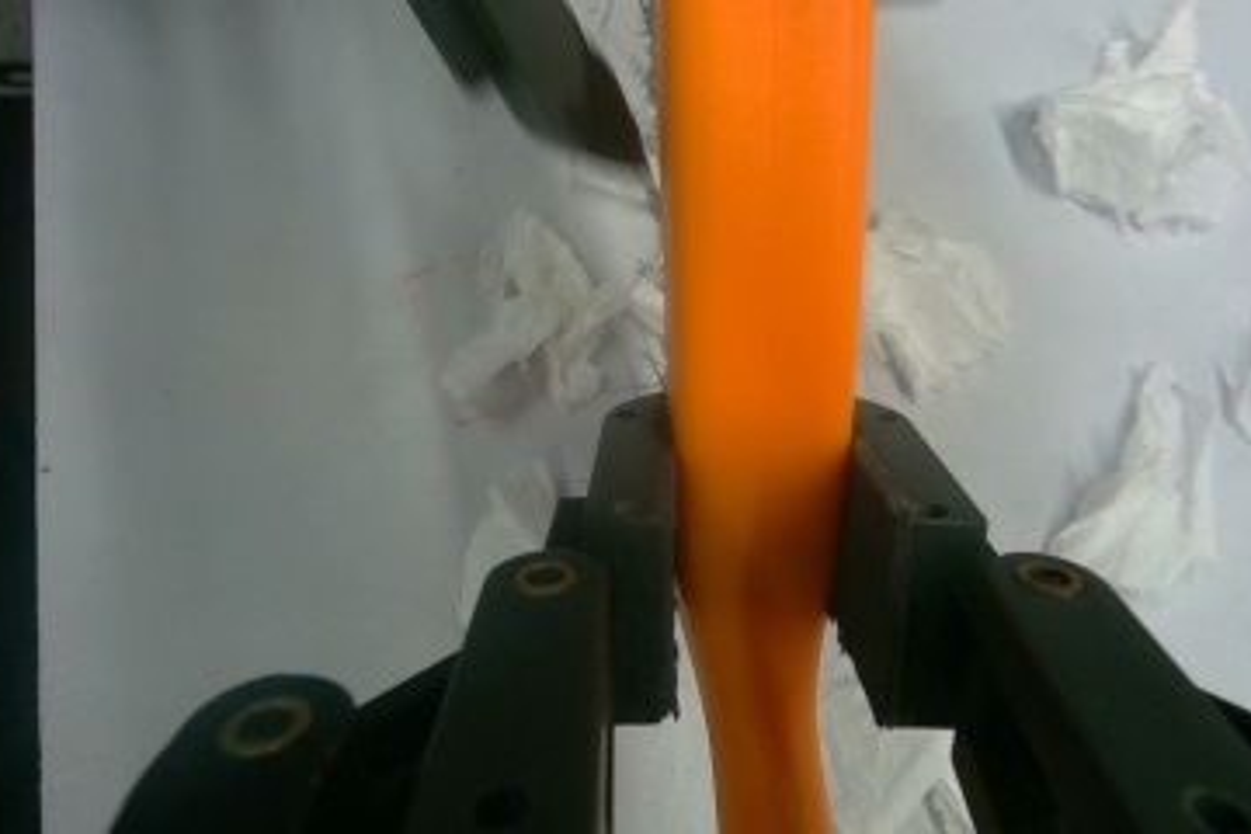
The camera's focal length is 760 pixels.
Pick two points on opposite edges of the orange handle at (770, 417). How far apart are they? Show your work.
Real size ≈ 2.1 cm
Endpoints: (672, 417), (849, 417)
Apparent size = 849 − 672 = 177 px
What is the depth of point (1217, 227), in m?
0.24
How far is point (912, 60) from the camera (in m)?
0.24
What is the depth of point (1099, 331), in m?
0.22
